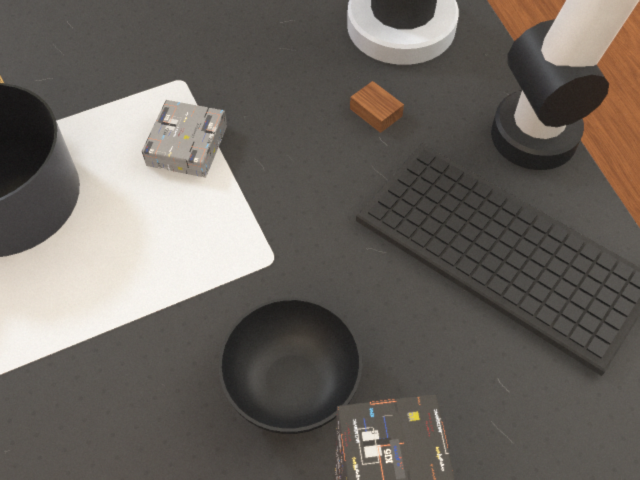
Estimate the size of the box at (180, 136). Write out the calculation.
Real span ≈ 7.8 cm
Edge pixels: (151, 131), (218, 144)
Span in pixels = sqrt((218 - 151)^2 + (144 - 131)^2) = 68 px
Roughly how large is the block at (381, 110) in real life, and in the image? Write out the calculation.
Real span ≈ 5.8 cm
Edge pixels: (358, 92), (395, 121)
Span in pixels = sqrt((395 - 358)^2 + (121 - 92)^2) = 47 px
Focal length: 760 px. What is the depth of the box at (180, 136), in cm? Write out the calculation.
Depth = focal length * real span / span in pixels = 760 * 7.8 / 68 = 87.2 cm
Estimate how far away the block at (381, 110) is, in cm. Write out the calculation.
Depth = focal length * real span / span in pixels = 760 * 5.8 / 47 = 93.8 cm
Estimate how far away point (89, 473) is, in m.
0.702
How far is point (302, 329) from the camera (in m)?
0.761
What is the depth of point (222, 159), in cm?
89.4
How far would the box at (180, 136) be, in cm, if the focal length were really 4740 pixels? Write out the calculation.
Depth = focal length * real span / span in pixels = 4740 * 7.8 / 68 = 543.7 cm
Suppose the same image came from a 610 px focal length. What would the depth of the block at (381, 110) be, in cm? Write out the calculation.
Depth = focal length * real span / span in pixels = 610 * 5.8 / 47 = 75.3 cm
